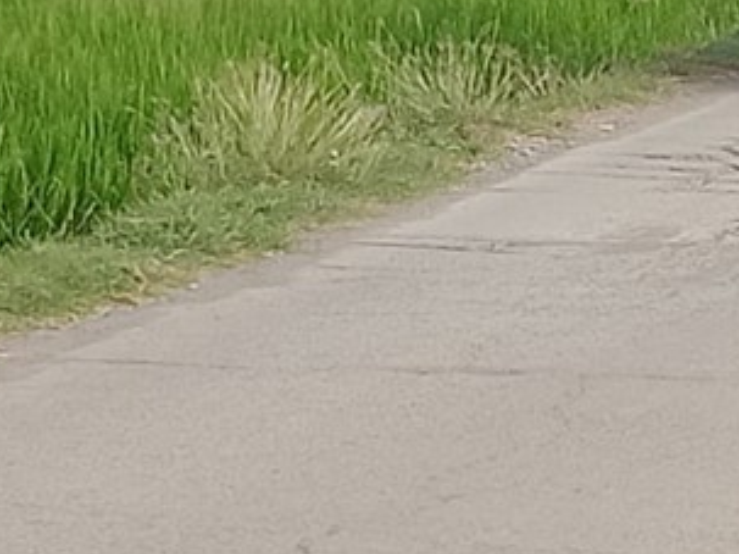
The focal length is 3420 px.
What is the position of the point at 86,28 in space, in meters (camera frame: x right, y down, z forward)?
(-1.20, -1.06, 14.59)

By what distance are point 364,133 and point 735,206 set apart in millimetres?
1766

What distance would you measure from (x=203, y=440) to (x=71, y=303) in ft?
7.32

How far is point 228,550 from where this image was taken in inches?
286

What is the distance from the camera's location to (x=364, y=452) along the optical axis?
824 centimetres

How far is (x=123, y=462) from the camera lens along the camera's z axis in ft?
26.7

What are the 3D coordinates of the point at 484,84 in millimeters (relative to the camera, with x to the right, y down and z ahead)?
(528, -888, 15747)

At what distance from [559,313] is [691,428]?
179 cm

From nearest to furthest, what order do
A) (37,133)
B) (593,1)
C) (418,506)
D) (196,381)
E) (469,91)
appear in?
(418,506) → (196,381) → (37,133) → (469,91) → (593,1)

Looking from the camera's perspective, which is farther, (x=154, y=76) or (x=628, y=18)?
(x=628, y=18)

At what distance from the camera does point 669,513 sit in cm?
758

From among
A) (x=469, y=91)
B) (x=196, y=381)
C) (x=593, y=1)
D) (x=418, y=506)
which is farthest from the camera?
(x=593, y=1)

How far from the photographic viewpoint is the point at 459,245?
38.7 ft

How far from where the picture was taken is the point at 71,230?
11754 millimetres

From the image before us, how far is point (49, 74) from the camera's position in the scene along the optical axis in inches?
510

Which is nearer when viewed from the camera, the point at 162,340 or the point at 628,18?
the point at 162,340

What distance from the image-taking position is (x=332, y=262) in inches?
451

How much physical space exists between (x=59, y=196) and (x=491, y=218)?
5.48ft

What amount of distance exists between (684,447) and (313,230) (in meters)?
4.13

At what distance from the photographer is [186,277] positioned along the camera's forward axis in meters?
11.2

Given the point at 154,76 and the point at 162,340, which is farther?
the point at 154,76

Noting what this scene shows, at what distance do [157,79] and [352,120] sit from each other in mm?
793

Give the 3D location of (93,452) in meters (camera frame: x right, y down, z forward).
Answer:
(-0.66, 0.42, 8.26)
